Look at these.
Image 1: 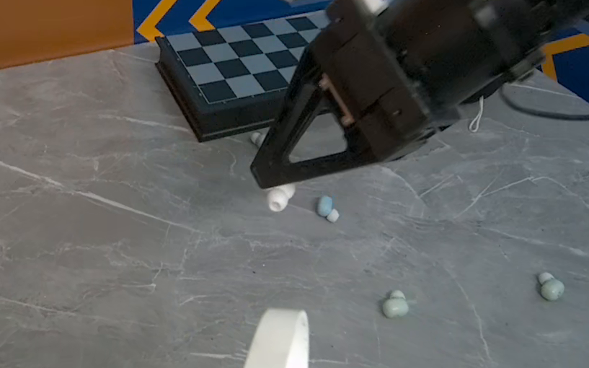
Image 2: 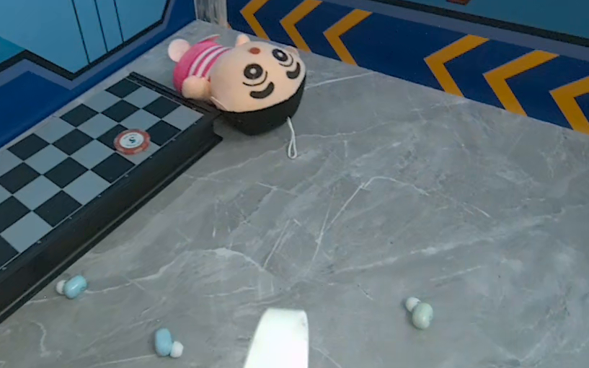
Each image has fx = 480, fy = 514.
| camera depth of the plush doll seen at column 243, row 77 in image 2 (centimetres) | 54.6 |
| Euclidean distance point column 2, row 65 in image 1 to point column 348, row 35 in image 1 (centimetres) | 55.3 |
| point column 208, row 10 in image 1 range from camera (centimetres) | 72.1 |
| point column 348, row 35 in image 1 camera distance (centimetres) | 21.3 |
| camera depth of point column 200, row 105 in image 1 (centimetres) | 52.5 |
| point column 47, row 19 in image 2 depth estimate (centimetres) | 60.6 |
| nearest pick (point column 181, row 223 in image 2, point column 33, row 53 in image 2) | point column 181, row 223 in image 2 |
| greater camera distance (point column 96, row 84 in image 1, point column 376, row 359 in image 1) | point column 96, row 84 in image 1 |
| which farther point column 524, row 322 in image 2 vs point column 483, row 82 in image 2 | point column 483, row 82 in image 2 |
